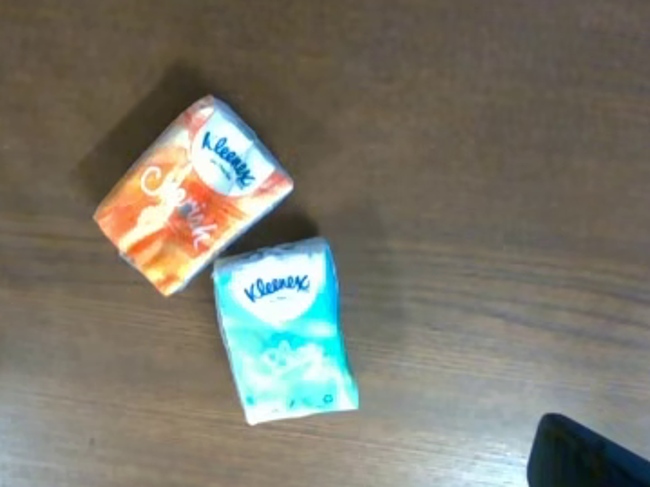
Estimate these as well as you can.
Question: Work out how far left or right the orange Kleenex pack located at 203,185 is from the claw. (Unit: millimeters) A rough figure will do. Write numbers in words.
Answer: left seventeen millimetres

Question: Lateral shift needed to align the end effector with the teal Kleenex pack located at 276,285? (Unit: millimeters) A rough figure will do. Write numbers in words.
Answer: right fourteen millimetres

